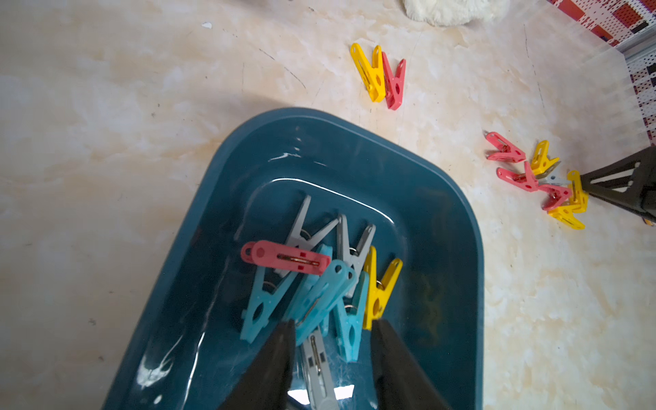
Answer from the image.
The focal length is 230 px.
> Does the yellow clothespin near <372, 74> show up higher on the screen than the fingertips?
Yes.
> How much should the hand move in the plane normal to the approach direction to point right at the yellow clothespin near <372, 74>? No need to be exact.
It's 4 centimeters to the right and 9 centimeters up.
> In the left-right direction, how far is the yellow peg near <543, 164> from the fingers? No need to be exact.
I'd say 27 centimeters to the right.
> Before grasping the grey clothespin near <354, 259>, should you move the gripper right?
Yes.
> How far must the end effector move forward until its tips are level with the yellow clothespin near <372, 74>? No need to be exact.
The yellow clothespin near <372, 74> is 18 centimeters ahead.
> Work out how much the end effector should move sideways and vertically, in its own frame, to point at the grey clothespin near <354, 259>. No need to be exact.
Aligning the claw with the grey clothespin near <354, 259> in gripper coordinates takes 2 centimeters to the right and 2 centimeters down.
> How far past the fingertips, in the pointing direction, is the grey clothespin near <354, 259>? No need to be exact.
7 centimeters from the fingertips.
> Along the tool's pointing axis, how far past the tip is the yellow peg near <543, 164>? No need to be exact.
22 centimeters.
